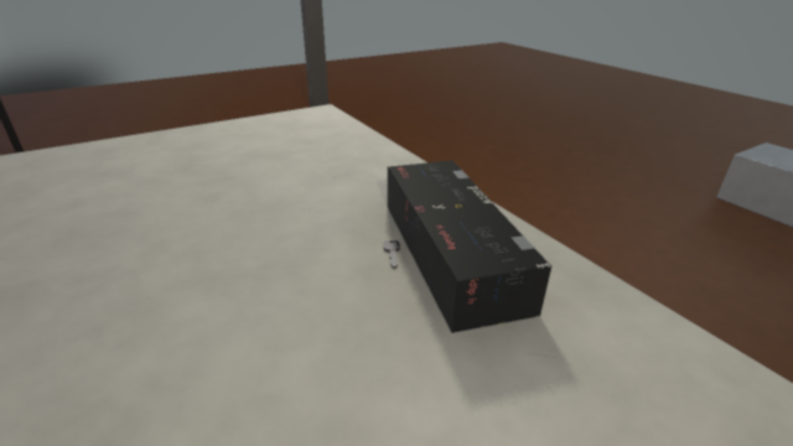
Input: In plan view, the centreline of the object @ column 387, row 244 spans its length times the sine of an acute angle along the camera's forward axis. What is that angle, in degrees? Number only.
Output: 86
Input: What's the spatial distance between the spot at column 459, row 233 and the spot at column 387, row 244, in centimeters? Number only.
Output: 10.7
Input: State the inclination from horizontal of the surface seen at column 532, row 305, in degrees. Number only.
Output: 90
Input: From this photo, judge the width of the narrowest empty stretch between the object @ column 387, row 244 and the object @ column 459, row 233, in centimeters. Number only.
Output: 0.7
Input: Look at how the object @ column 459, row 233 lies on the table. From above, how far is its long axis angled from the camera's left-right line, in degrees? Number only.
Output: 75
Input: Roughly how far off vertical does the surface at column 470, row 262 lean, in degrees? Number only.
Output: 90
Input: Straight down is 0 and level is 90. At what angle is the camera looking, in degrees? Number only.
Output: 59
